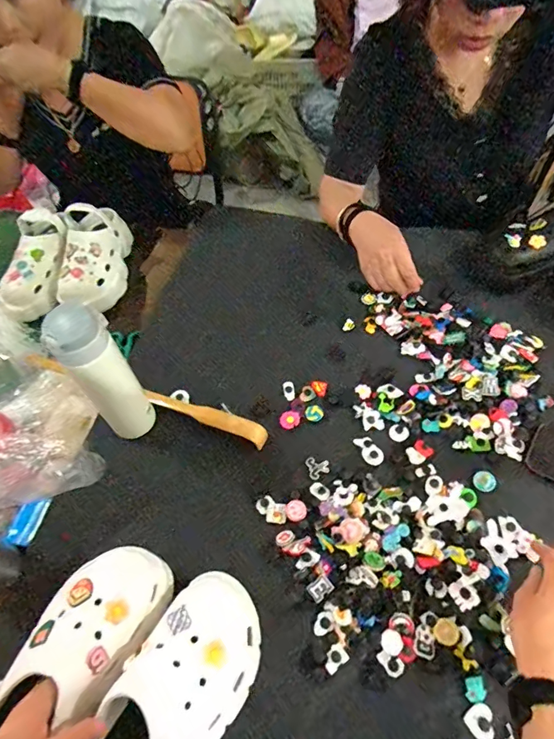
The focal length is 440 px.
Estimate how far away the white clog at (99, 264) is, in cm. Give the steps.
Edge pixels: (102, 208), (102, 312)
Physical span ~ 22.1 cm
Span in the image = 312 - 208 = 104 px
Depth = focal length * physical span / span in the image = 440 * 22.1 / 104 = 93.5 cm
